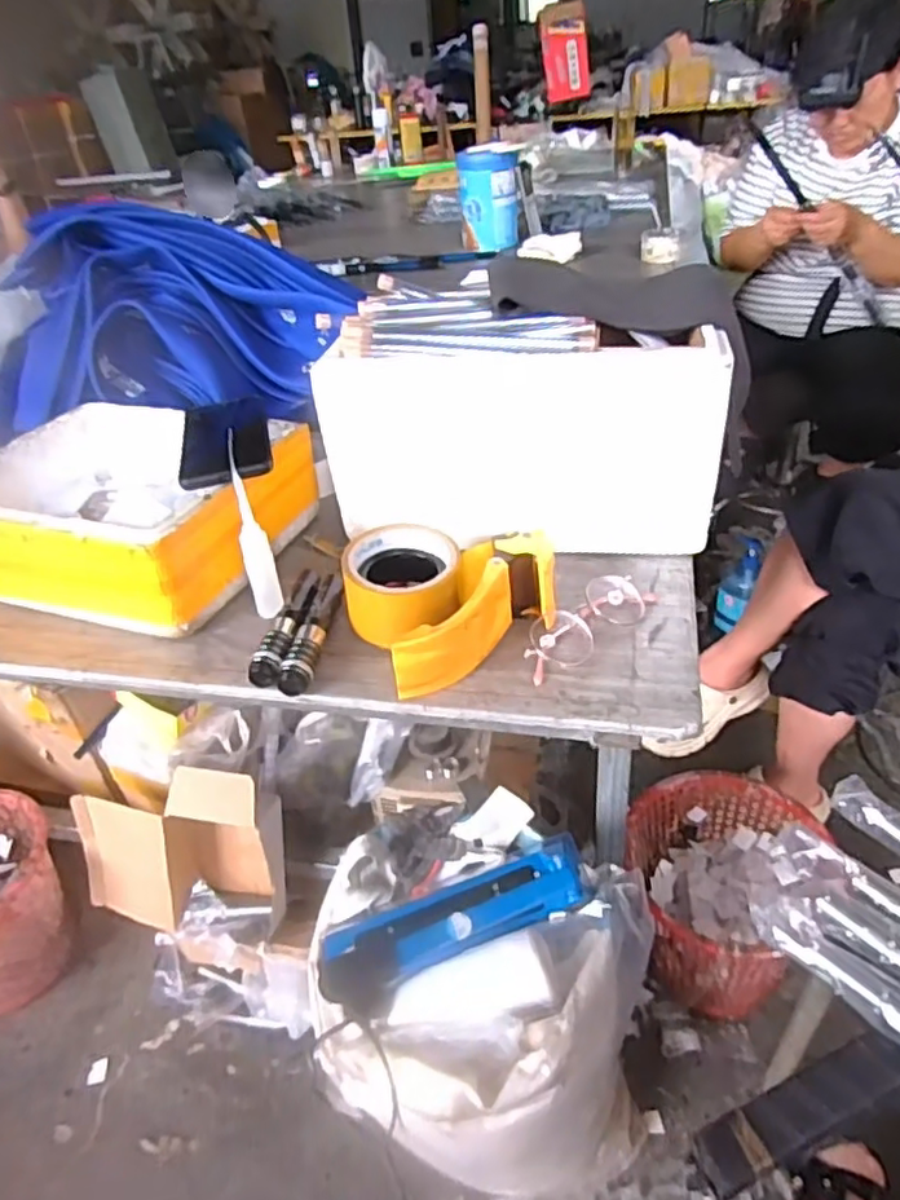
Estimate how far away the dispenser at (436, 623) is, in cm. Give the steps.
Endpoints: (345, 609), (557, 611)
Actual size ≈ 16.8 cm
Size in pixels = √((557 - 345)² + (611 - 609)²) = 212 px
Focal length ≈ 760 px
Distance from the camera = focal length · actual size / size in pixels = 760 · 16.8 / 212 = 60.2 cm
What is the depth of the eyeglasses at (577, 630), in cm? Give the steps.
Endpoints: (533, 683), (653, 595)
Actual size ≈ 11.8 cm
Size in pixels = √((653 - 533)² + (683 - 595)²) = 149 px
Distance from the camera = focal length · actual size / size in pixels = 760 · 11.8 / 149 = 60.2 cm
